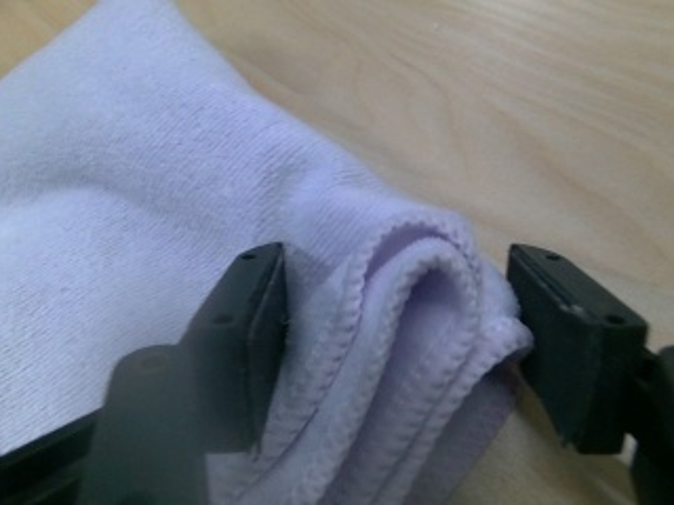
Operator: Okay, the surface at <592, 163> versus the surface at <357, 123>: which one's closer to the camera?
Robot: the surface at <592, 163>
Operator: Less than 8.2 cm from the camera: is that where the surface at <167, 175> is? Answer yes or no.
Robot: no
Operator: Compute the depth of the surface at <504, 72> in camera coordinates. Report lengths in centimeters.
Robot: about 14.1 cm
